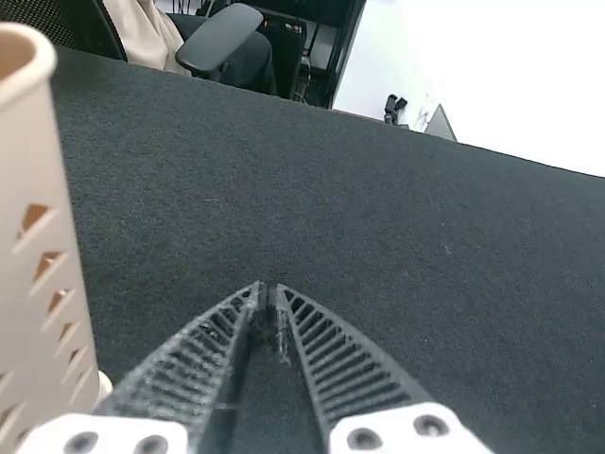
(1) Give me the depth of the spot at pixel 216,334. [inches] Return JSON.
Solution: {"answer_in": 4.5}
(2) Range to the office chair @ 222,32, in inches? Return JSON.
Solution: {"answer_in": 31.0}
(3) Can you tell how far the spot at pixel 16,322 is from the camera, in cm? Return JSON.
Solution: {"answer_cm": 10.8}
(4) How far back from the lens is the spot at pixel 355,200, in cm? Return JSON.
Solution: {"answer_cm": 37.3}
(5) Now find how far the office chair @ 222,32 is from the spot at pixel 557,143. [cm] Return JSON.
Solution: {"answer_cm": 79.6}
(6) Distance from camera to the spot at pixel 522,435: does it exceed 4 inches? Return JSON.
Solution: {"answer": true}
